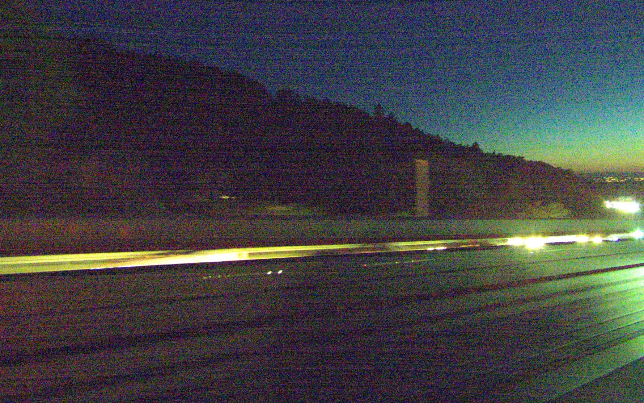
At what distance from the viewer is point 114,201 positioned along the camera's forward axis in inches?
2919

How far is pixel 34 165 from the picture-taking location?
3512cm

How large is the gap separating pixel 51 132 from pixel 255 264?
3990 cm

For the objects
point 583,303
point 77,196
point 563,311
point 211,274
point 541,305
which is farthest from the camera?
point 77,196

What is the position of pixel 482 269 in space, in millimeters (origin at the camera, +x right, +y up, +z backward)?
(1621, -664, -3536)

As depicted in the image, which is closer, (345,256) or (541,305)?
(345,256)

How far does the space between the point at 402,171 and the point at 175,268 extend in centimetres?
6144

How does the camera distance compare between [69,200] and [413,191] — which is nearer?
[413,191]

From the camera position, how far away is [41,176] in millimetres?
35880

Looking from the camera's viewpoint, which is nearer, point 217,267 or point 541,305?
point 217,267

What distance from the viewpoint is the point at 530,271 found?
157 inches

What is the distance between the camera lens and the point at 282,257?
320 cm

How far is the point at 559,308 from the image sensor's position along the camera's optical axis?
516 centimetres

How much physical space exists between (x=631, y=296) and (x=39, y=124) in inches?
1447

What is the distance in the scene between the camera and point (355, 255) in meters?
2.89

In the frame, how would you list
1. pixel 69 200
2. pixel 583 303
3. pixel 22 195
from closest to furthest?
pixel 583 303
pixel 22 195
pixel 69 200

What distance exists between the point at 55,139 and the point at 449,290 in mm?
41020

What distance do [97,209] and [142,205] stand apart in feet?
25.2

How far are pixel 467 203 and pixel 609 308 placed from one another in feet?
179

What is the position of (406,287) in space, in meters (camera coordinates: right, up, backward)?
(0.73, -0.72, -3.04)

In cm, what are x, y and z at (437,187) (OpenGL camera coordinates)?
(1829, 215, -5589)

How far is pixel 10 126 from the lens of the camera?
29262 mm

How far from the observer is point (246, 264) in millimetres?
2449
